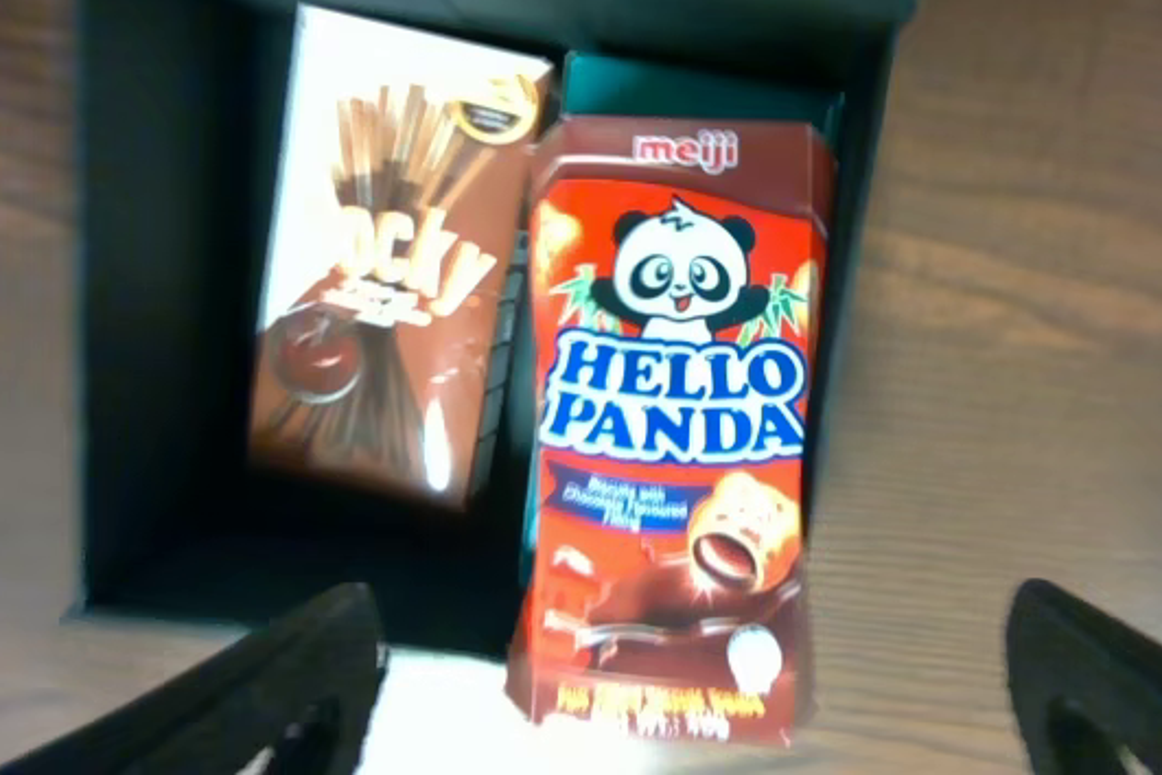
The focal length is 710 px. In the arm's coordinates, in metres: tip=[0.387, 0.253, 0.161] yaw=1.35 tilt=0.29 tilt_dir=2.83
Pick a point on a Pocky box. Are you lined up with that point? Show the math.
Pocky box: pixel (384, 272)
Going straight down, the gripper lands at: (674, 467)
Gap right in the image ≈ -0.090 m
Gap up in the image ≈ 0.049 m
Image right, in the arm's axes = (cos(yaw), sin(yaw)) = (cos(1.35), sin(1.35)) = (0.219, 0.976)
Image up, in the arm's axes = (-sin(yaw), cos(yaw)) = (-0.976, 0.219)
Move = gap right * image right + gap up * image up = -0.090 * (0.219, 0.976) + 0.049 * (-0.976, 0.219) = (-0.068, -0.077) m
Target = tip + move = (0.387, 0.253) + (-0.068, -0.077) = (0.319, 0.176) m
Length of the move = sqrt((-0.068)^2 + (-0.077)^2) = 0.103 m
Lined up (within 0.02 m)? 0.103 >= 0.02, so no
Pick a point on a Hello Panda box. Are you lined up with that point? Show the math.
Hello Panda box: pixel (679, 403)
Going straight down, the gripper lands at: (674, 467)
Gap right in the image ≈ 0.001 m
Gap up in the image ≈ 0.016 m
Image right, in the arm's axes = (cos(yaw), sin(yaw)) = (cos(1.35), sin(1.35)) = (0.219, 0.976)
Image up, in the arm's axes = (-sin(yaw), cos(yaw)) = (-0.976, 0.219)
Move = gap right * image right + gap up * image up = 0.001 * (0.219, 0.976) + 0.016 * (-0.976, 0.219) = (-0.015, 0.004) m
Target = tip + move = (0.387, 0.253) + (-0.015, 0.004) = (0.372, 0.257) m
Length of the move = sqrt((-0.015)^2 + 0.004^2) = 0.016 m
Lined up (within 0.02 m)? 0.016 < 0.02, so yes
